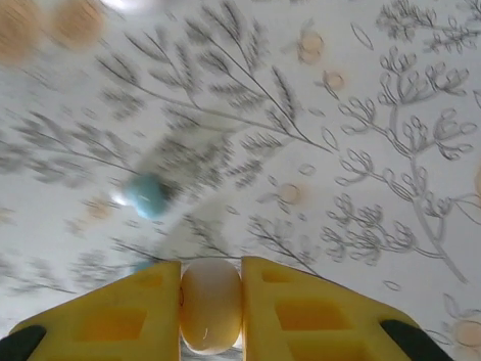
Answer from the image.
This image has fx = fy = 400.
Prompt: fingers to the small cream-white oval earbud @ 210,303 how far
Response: about 1.4 cm

